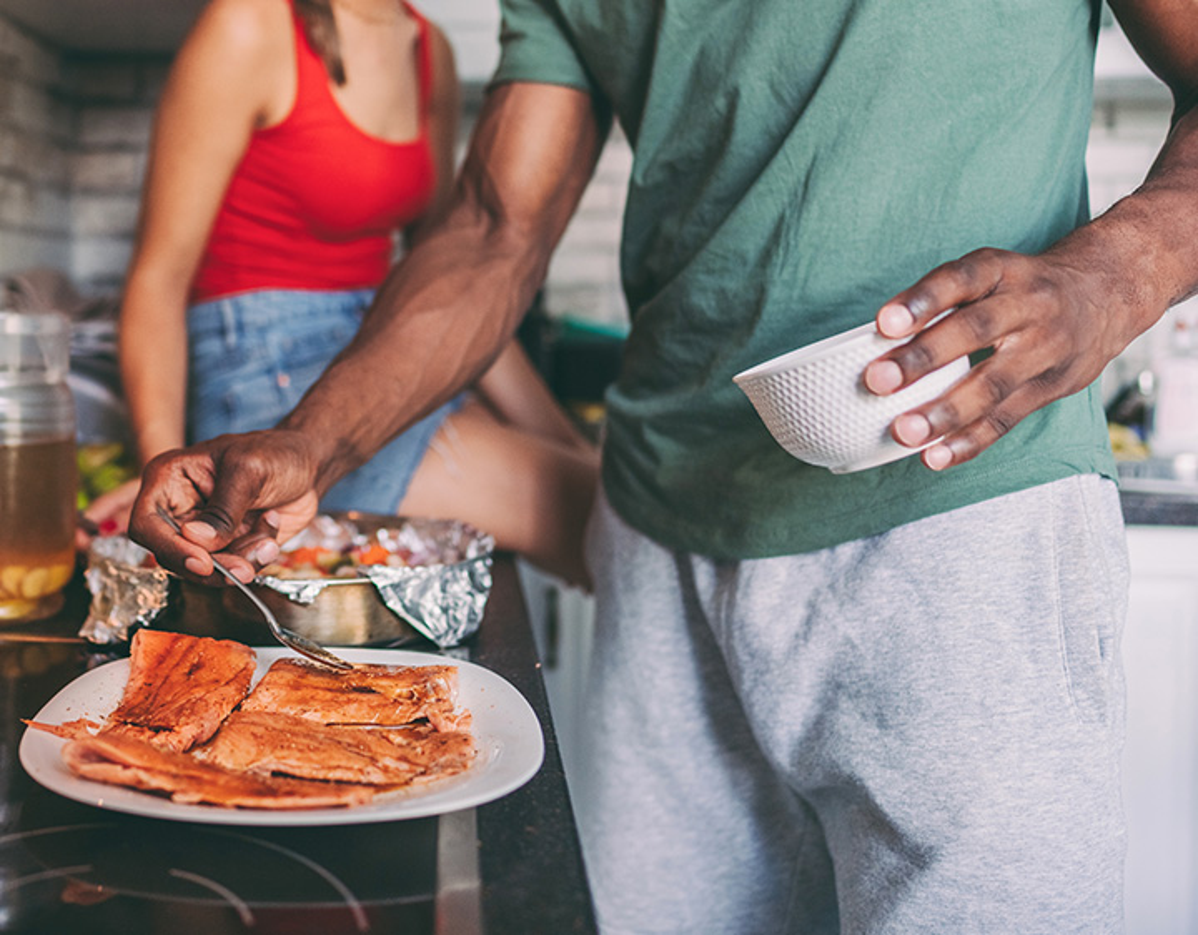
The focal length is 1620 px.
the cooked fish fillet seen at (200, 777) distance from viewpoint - 829mm
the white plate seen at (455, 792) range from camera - 833mm
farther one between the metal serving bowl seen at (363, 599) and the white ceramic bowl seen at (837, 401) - the metal serving bowl
